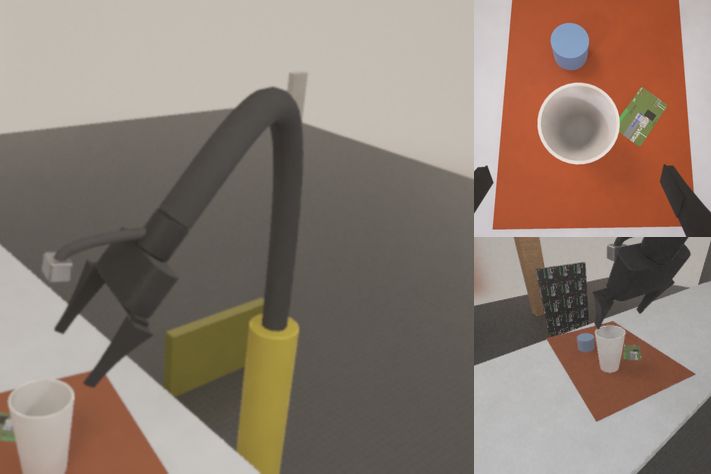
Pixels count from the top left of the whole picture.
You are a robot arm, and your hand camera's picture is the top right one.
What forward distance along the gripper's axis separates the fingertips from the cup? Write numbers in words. one hundred fifty-nine millimetres
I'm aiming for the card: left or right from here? right
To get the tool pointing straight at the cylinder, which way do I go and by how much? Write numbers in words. left by nineteen millimetres, then up by fifty-nine millimetres
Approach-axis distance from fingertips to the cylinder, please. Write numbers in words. one hundred ninety-one millimetres
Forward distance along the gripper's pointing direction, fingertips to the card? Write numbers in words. one hundred seventy-five millimetres
